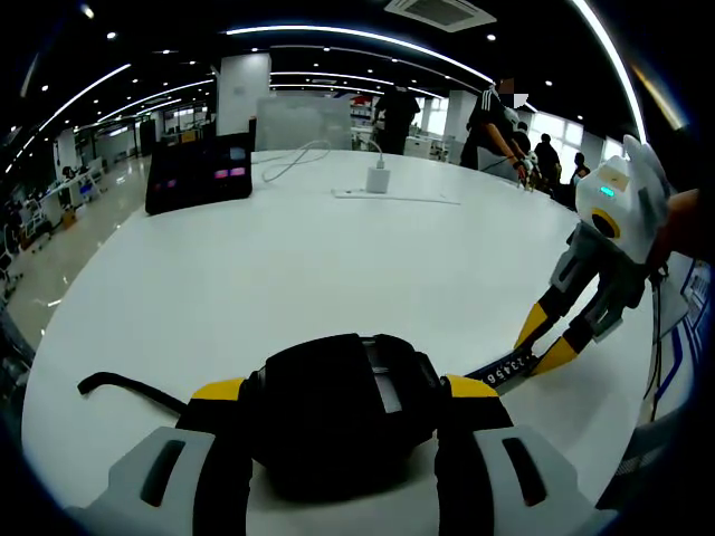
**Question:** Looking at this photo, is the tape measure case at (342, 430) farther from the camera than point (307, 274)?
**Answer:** No

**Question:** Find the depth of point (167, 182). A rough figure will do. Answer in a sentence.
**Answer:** Seen from the camera, point (167, 182) lies at a depth of 0.34 m.

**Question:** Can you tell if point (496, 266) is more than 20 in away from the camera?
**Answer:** No

